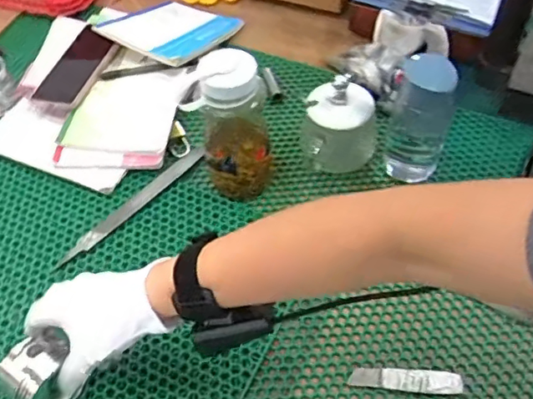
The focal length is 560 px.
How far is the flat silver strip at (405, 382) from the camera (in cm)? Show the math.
Edge pixels: (349, 376), (463, 384)
Real size ~ 11.2 cm
Apparent size = sqrt((463 - 349)**2 + (384 - 376)**2) = 114 px
Distance from the camera = focal length * real size / apparent size = 560 * 11.2 / 114 = 55.0 cm
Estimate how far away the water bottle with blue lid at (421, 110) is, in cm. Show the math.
Edge pixels: (437, 54), (405, 182)
Real size ~ 15.4 cm
Apparent size = sqrt((437 - 405)**2 + (182 - 54)**2) = 132 px
Distance from the camera = focal length * real size / apparent size = 560 * 15.4 / 132 = 65.3 cm
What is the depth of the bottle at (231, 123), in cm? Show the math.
Edge pixels: (207, 53), (257, 196)
Real size ~ 17.2 cm
Apparent size = sqrt((257 - 207)**2 + (196 - 53)**2) = 151 px
Distance from the camera = focal length * real size / apparent size = 560 * 17.2 / 151 = 63.8 cm
